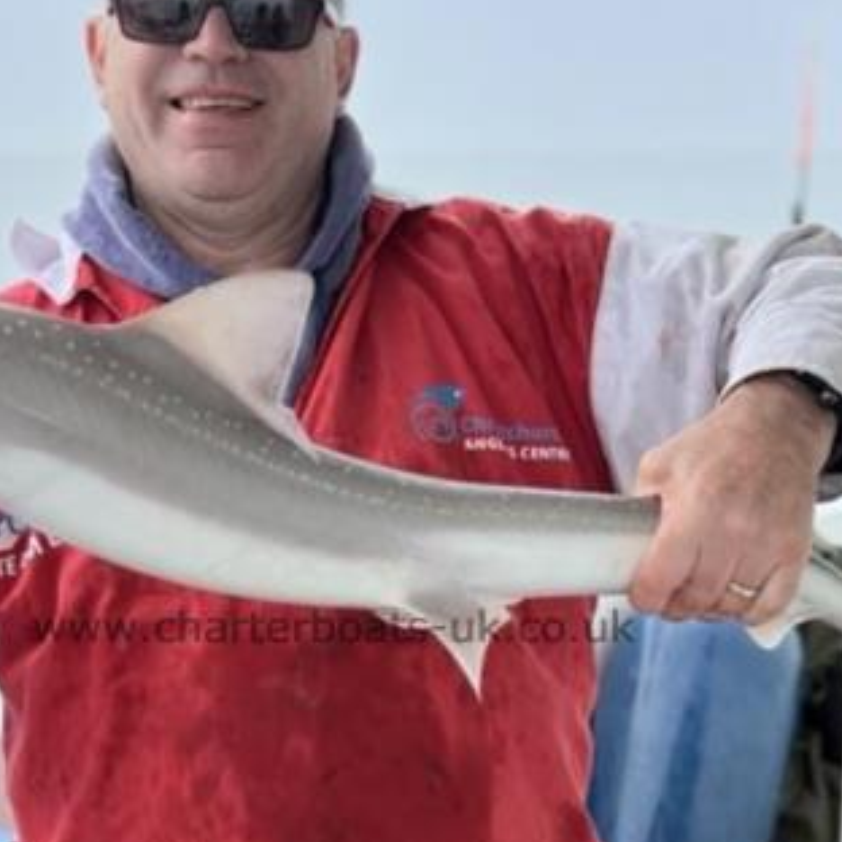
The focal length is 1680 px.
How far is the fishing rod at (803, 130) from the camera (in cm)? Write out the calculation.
Endpoints: (811, 63), (798, 223)
Real size ≈ 35.9 cm
Apparent size = √((811 - 798)² + (223 - 63)²) = 161 px
Depth = focal length · real size / apparent size = 1680 · 35.9 / 161 = 374.6 cm
